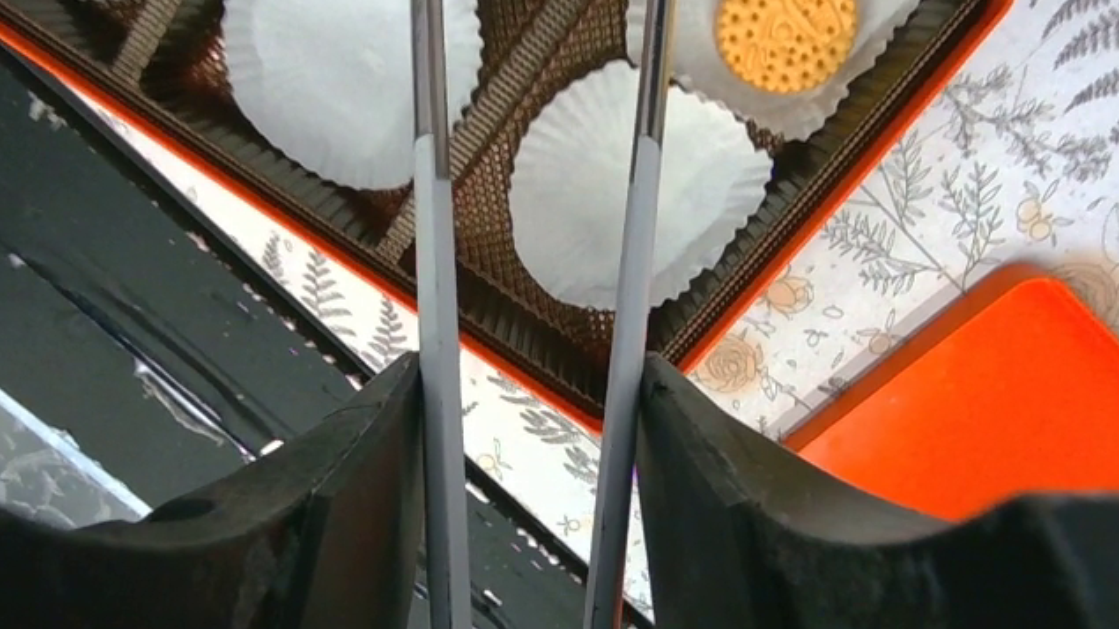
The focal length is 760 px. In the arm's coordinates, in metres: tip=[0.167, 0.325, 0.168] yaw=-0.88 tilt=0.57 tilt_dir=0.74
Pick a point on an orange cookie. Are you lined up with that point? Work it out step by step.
Orange cookie: pixel (785, 22)
Spot straight below the gripper: (549, 202)
Offset right in the picture: about 0.084 m
Offset up in the picture: about 0.066 m
Picture right, in the arm's axes = (cos(yaw), sin(yaw)) = (cos(-0.88), sin(-0.88)) = (0.637, -0.771)
Picture up, in the arm's axes = (-sin(yaw), cos(yaw)) = (0.771, 0.637)
Move = offset right * picture right + offset up * picture up = 0.084 * (0.637, -0.771) + 0.066 * (0.771, 0.637) = (0.104, -0.023) m
Goal = tip + move = (0.167, 0.325) + (0.104, -0.023) = (0.271, 0.302) m
Distance to move = sqrt(0.104^2 + (-0.023)^2) = 0.107 m
Lined up (within 0.02 m)? 0.107 >= 0.02, so no
